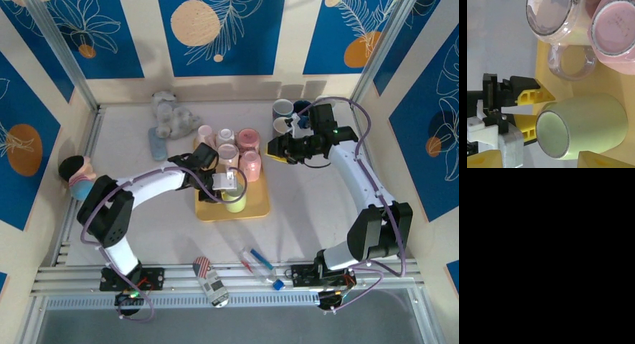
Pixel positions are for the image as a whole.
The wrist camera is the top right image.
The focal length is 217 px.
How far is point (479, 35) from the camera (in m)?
0.61
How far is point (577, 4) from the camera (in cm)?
20.4
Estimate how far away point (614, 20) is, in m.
0.18
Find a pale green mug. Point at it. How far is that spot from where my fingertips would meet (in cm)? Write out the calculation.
Where the fingertips would meet: pixel (540, 160), depth ~ 9.4 cm
Pale green mug: pixel (587, 124), depth ~ 25.0 cm
Forward = object depth - fingertip depth = 25.0 - 9.4 = 15.6 cm
Right of the fingertips ~ 5.8 cm
Down from the fingertips ~ 1.4 cm
Straight-line distance = sqrt(forward**2 + right**2 + down**2) = sqrt(15.6**2 + 5.8**2 + 1.4**2) = 16.7 cm
